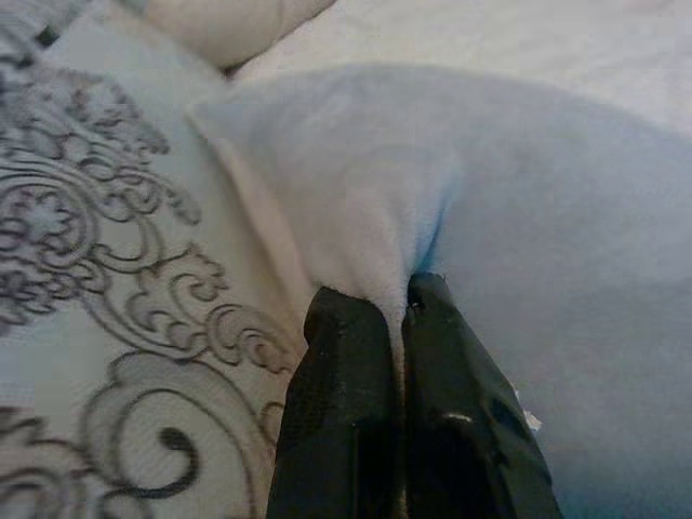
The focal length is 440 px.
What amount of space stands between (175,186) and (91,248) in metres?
0.065

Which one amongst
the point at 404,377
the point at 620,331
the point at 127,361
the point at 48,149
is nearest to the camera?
the point at 404,377

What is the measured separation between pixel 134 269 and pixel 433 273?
0.104 metres

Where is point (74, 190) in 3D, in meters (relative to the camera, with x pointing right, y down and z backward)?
(-0.095, -0.025, -0.150)

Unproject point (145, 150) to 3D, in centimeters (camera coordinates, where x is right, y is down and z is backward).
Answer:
(-9.5, -5.2, -20.3)

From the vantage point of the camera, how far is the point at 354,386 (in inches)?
2.58

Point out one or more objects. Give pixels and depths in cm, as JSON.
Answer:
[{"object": "grey pillow", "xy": [488, 196], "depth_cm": 13.0}]

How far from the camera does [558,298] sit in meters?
0.103

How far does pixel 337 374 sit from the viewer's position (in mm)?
66

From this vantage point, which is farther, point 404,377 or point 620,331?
point 620,331

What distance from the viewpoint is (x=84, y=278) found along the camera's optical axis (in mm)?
131

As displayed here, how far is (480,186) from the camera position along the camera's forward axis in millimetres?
133

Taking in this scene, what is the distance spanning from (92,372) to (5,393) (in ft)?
0.057

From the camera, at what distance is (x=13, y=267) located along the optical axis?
12.3 centimetres

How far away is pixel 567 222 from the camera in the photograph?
12.2 centimetres

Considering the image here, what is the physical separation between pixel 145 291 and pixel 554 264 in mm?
121

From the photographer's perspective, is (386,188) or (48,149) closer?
(386,188)

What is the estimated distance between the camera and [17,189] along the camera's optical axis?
0.137 metres
